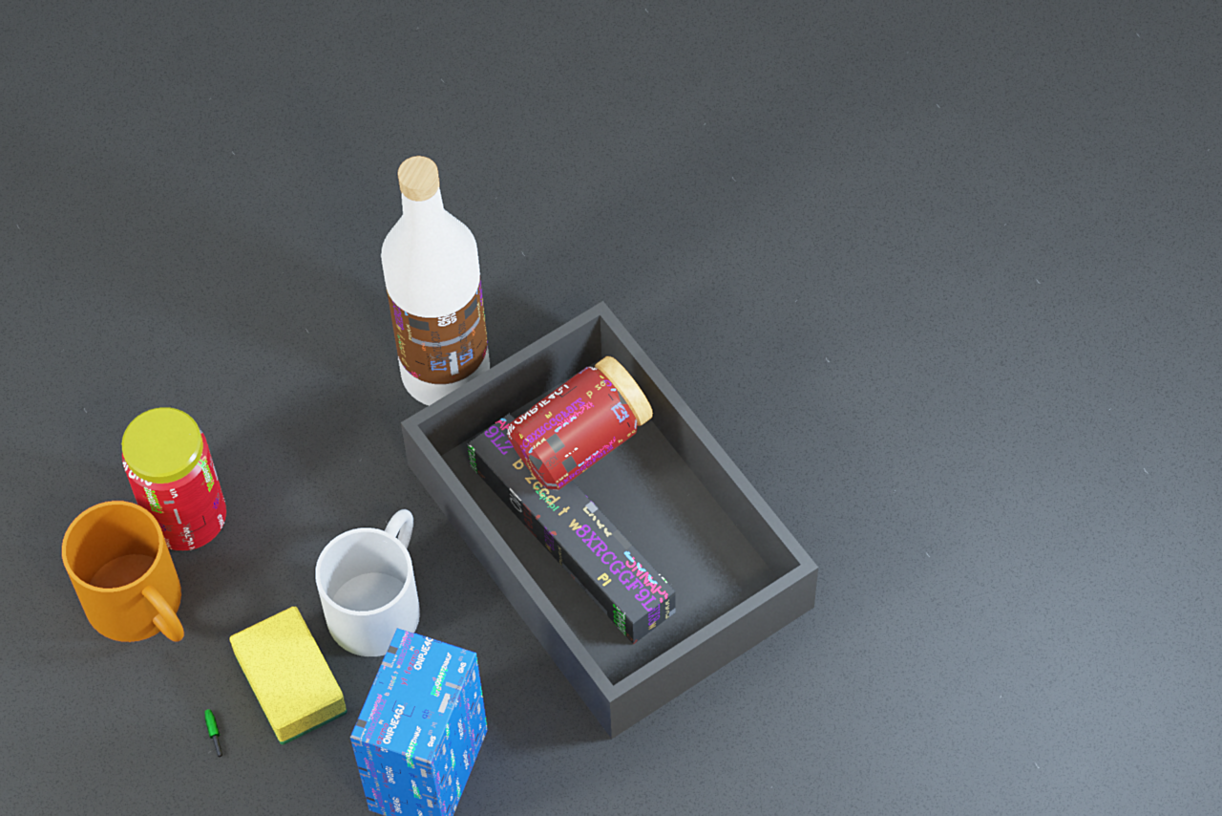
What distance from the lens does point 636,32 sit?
258.5cm

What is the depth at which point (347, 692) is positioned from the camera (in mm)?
2276

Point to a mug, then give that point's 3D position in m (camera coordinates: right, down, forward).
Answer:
[123, 572], at (-0.400, 0.135, 2.327)

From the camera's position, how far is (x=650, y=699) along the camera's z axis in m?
2.238

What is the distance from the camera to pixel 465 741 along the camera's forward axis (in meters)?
2.186

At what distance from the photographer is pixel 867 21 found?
258.6 centimetres

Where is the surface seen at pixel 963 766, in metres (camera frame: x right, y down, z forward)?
(0.278, 0.283, 2.236)

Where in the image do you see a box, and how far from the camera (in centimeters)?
(576, 537), 229.0 centimeters

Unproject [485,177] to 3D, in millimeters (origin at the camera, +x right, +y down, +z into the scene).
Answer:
(-111, -204, 2512)

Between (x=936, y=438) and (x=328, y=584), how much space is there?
0.521 metres

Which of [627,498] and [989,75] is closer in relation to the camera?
[627,498]

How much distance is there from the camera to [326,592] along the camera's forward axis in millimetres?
2281

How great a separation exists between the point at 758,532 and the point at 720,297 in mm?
250

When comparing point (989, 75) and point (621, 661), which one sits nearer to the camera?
point (621, 661)

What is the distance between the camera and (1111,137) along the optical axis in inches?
99.23

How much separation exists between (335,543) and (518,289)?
323 mm

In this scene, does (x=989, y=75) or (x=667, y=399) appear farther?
(x=989, y=75)

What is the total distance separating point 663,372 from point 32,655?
0.574 m

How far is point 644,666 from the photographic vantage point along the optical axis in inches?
86.66
